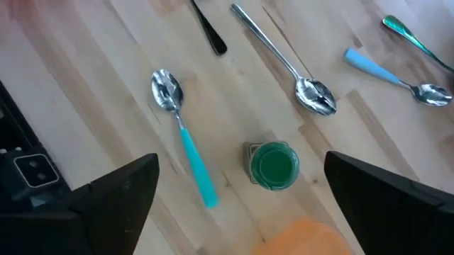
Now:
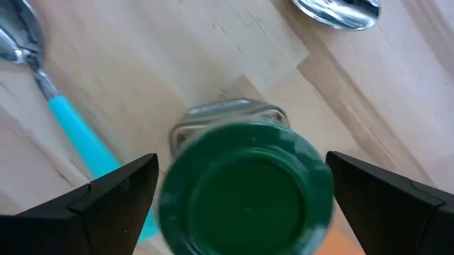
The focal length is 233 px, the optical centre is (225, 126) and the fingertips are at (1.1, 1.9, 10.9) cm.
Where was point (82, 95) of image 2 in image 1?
[193, 129]
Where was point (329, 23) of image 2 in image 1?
[313, 111]
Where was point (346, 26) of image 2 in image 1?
[321, 113]
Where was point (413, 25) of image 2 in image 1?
[357, 116]
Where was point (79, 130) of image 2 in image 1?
[191, 145]
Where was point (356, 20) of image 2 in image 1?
[325, 112]
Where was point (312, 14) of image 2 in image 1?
[305, 106]
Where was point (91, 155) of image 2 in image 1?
[193, 158]
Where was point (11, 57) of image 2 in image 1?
[171, 108]
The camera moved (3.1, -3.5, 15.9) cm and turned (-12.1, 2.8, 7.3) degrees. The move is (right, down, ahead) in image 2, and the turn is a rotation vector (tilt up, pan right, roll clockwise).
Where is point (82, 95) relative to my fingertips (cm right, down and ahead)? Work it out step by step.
In image 1: (193, 129)
Lens distortion: small
With the camera's turn undone = (193, 129) rotated by (12.1, -2.8, -7.3) degrees = (178, 84)
Parallax in x = 178 - 82 = 96 px
Pixels from centre = 178 - 225 = -47 px
Depth = (focal length · move right - pixels from centre · move ahead) / parallax = (233 · 3.1 - (-47) · 15.9) / 96 = (722.3 - (-747.3)) / 96 = 1469.6 / 96 = 15.3 cm
Right of the camera = (x - centre x) · depth / focal length = (82 - 225) · 15.3 / 233 = -9.4 cm
Down from the camera = (y - centre y) · depth / focal length = (95 - 126) · 15.3 / 233 = -2.0 cm
From the fingertips = (right, down, depth) - fingertips = (-9.4, -2.0, 15.3) - (1.1, 1.9, 10.9) = (-10.5, -3.9, 4.4) cm
Would closing now pinch that exact spot? no
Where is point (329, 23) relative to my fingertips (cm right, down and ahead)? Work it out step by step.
In image 1: (313, 111)
Lens distortion: small
With the camera's turn undone = (313, 111) rotated by (12.1, -2.8, -7.3) degrees = (298, 50)
Parallax in x = 298 - 329 = -31 px
Pixels from centre = 298 - 225 = 73 px
Depth = (focal length · move right - pixels from centre · move ahead) / parallax = (233 · 3.1 - 73 · 15.9) / (-31) = (722.3 - 1160.7) / (-31) = -438.4 / (-31) = 14.1 cm
Right of the camera = (x - centre x) · depth / focal length = (329 - 225) · 14.1 / 233 = 6.3 cm
Down from the camera = (y - centre y) · depth / focal length = (23 - 126) · 14.1 / 233 = -6.2 cm
From the fingertips = (right, down, depth) - fingertips = (6.3, -6.2, 14.1) - (1.1, 1.9, 10.9) = (5.2, -8.1, 3.2) cm
Would closing now pinch that exact spot? no
